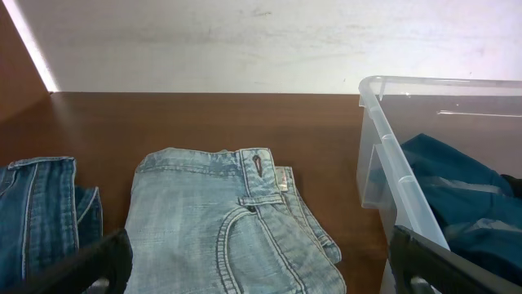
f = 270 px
(1) Is the container at (465, 111) farther from the gripper's fingertips than 52 centimeters, taking the shortest straight path? Answer in JSON.
Solution: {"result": false}
(2) Which way must the dark garment at (50, 209) move, left or right in the image, to line up with the gripper? Answer in JSON.
Solution: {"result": "right"}
(3) Looking at the picture, is the dark garment at (50, 209) down or up from the container at (465, 111)? Just say which. Answer in JSON.
Solution: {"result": "down"}
